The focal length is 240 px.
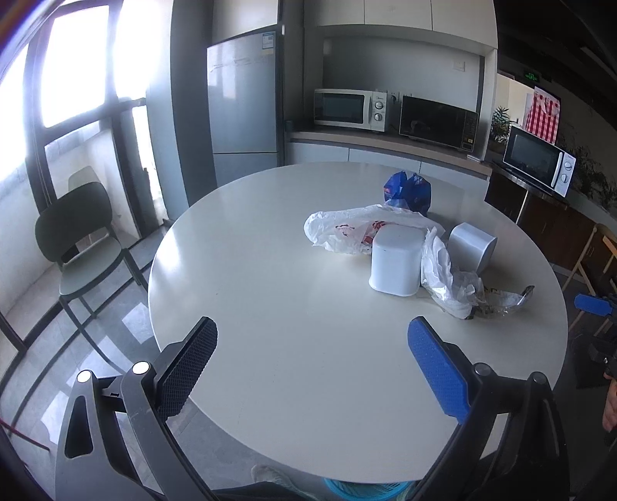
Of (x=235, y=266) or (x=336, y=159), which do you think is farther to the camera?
(x=336, y=159)

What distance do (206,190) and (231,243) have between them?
58.68 inches

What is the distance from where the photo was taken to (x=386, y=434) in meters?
0.137

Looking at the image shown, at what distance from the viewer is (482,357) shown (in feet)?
0.594

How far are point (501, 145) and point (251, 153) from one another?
1.802 metres

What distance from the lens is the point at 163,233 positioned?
1.742 metres

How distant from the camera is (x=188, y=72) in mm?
1047

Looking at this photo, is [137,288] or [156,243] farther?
[156,243]

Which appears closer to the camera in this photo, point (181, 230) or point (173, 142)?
point (181, 230)

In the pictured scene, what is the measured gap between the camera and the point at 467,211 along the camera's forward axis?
46.0 centimetres

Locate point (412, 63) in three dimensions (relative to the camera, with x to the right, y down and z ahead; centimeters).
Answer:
(67.9, -129.0, 110.4)

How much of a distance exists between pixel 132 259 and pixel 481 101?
7.168 ft

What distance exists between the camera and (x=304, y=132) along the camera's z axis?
1.224 meters

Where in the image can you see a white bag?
(347, 229)

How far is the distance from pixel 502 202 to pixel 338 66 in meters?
1.549

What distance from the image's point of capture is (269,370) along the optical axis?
186 mm

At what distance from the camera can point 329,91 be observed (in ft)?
3.784

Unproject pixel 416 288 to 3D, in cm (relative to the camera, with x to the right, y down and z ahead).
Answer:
(11.9, 3.9, 24.9)
